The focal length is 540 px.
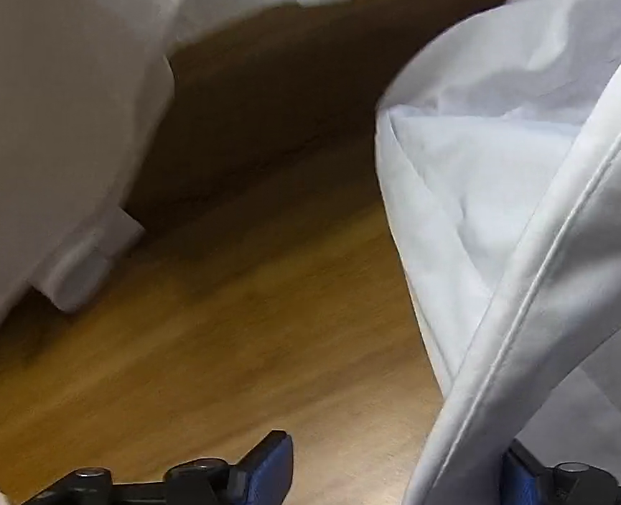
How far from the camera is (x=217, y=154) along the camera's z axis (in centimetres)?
32.7

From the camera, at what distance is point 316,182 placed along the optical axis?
323 mm

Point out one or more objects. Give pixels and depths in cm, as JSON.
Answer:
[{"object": "bench", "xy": [225, 335], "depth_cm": 25.9}]

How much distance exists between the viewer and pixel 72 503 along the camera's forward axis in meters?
0.079

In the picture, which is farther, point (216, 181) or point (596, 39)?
point (216, 181)

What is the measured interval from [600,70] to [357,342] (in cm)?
17.2

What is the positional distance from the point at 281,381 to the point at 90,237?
0.152 m

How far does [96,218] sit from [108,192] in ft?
0.066

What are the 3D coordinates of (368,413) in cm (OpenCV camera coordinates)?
(2.2, 6.2, 20.2)

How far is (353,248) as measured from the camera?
27.1 cm

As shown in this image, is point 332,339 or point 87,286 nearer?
point 332,339

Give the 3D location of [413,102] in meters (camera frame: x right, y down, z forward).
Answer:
(0.049, -0.076, 0.260)

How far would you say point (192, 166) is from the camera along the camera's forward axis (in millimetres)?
327

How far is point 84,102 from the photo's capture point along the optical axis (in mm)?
232

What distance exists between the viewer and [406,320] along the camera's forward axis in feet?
0.749

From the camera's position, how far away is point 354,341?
0.754 ft

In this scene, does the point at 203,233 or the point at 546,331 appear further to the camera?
the point at 203,233

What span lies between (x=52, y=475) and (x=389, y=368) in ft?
0.594
